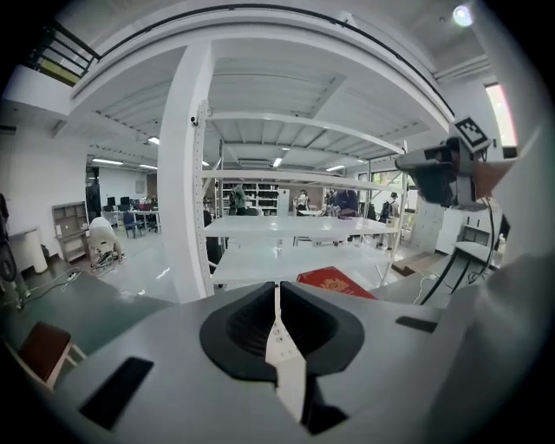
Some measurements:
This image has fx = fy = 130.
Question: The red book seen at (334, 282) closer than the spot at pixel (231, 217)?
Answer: Yes

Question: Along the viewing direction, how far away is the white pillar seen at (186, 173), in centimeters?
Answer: 72.6 centimeters from the camera.

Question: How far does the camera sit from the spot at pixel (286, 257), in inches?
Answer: Somewhere near 54.1 inches.

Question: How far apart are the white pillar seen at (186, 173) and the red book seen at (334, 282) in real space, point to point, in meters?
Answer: I'd say 0.997 meters.

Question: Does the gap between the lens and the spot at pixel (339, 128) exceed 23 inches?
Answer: Yes

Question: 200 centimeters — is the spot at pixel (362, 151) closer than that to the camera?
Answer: Yes

